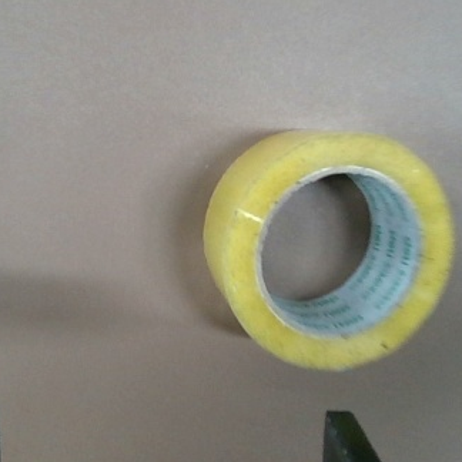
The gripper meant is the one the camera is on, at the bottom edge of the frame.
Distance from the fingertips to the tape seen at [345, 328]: 0.13 meters.
